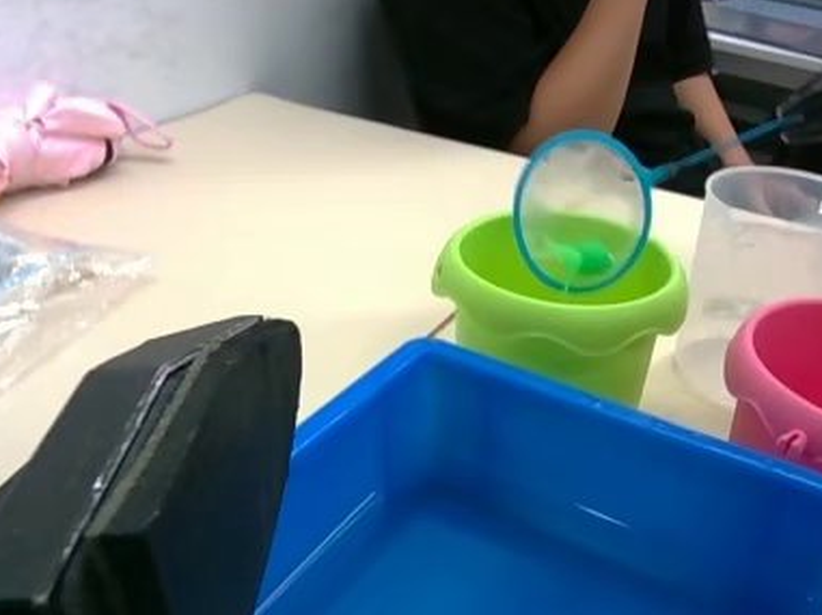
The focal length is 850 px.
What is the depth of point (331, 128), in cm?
85.9
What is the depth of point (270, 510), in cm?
8.7
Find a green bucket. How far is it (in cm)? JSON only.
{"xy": [590, 342], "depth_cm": 36.3}
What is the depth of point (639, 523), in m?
0.333
